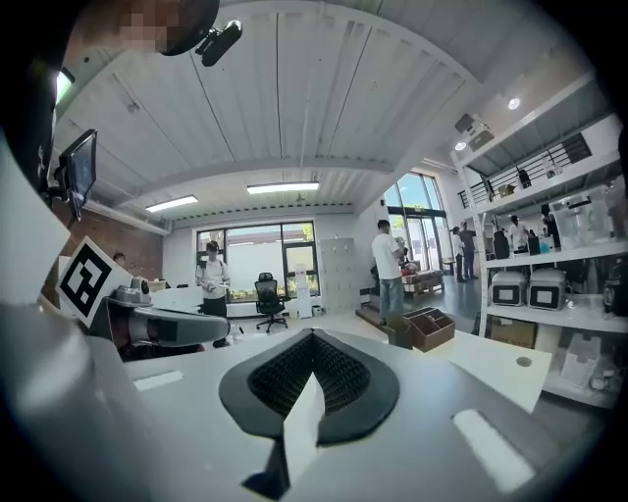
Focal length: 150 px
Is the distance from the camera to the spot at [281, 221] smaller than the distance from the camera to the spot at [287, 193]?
No.
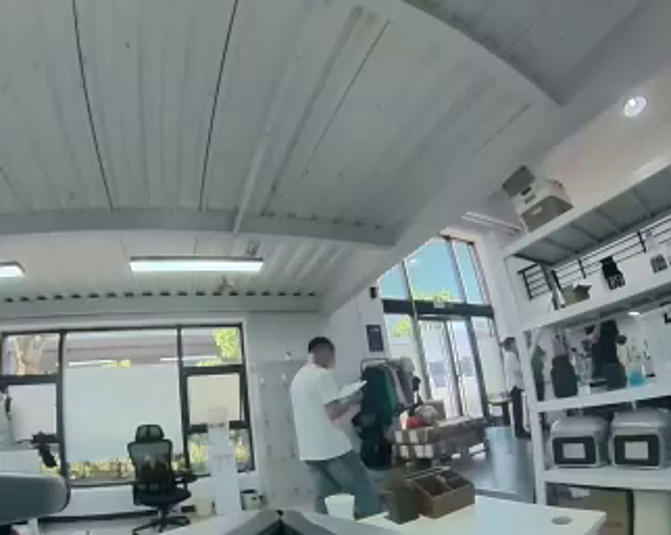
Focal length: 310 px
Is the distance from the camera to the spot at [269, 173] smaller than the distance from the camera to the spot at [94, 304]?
Yes.
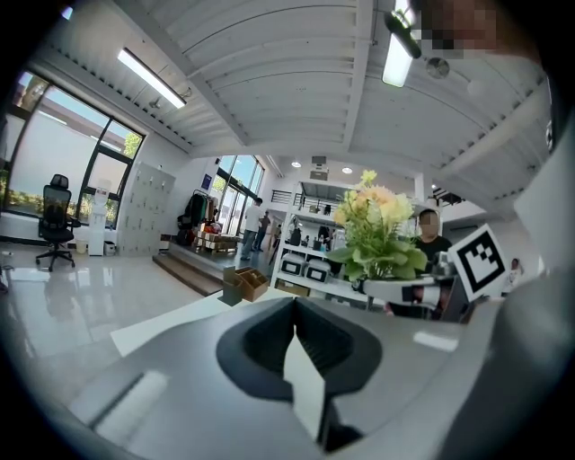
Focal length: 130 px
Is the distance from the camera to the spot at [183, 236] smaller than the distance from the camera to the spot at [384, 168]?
No.
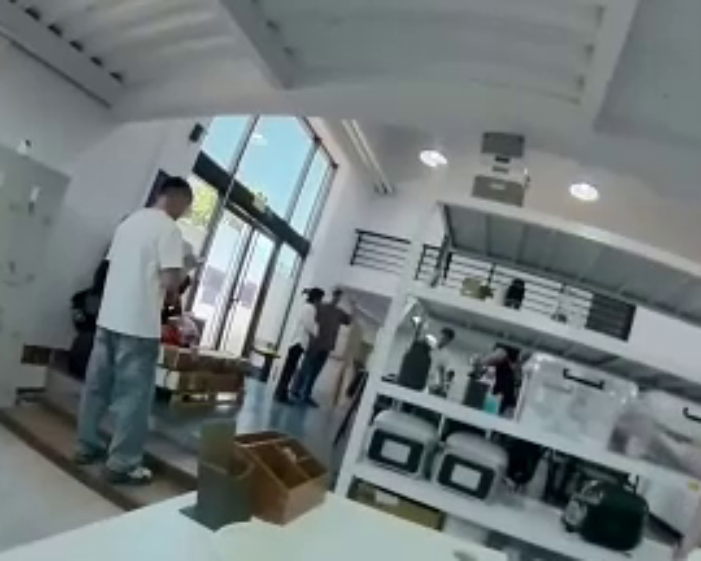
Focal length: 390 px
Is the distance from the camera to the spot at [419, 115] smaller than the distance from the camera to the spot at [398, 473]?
No.
